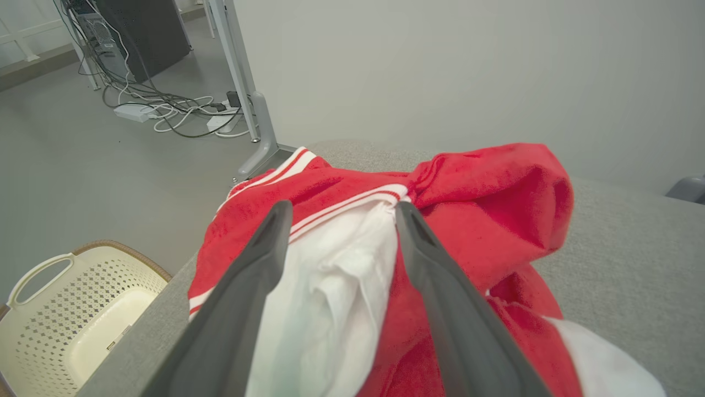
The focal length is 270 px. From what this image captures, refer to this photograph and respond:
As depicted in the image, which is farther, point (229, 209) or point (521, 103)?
point (521, 103)

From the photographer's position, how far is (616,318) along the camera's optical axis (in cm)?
16.9

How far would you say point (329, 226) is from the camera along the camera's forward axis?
139 millimetres

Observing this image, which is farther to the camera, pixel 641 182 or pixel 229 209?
pixel 641 182

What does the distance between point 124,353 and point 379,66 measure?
1.891ft

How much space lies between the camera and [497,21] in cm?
42.8

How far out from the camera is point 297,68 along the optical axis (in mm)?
644

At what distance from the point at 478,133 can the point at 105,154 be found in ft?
4.417

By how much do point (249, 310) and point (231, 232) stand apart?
14.0 cm

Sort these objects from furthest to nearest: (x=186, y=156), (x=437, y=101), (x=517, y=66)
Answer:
(x=186, y=156) → (x=437, y=101) → (x=517, y=66)

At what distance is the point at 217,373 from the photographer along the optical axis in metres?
0.055

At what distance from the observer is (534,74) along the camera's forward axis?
453 mm

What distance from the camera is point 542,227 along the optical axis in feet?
0.385

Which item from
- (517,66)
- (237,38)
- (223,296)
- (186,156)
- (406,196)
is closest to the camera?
(223,296)

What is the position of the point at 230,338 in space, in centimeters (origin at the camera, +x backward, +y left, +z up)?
(-6.1, 2.8, -3.3)

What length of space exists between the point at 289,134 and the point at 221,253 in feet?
2.182

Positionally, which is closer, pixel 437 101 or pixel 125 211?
pixel 437 101

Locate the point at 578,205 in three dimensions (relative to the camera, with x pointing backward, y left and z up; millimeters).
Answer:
(-251, -216, -11)

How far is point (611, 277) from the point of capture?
0.627 feet

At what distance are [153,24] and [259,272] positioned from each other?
1.833 metres

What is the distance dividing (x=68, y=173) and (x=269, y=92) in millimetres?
911

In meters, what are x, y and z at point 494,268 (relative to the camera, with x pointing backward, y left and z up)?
(-0.112, -0.060, -0.031)

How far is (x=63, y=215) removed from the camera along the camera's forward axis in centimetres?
83.9
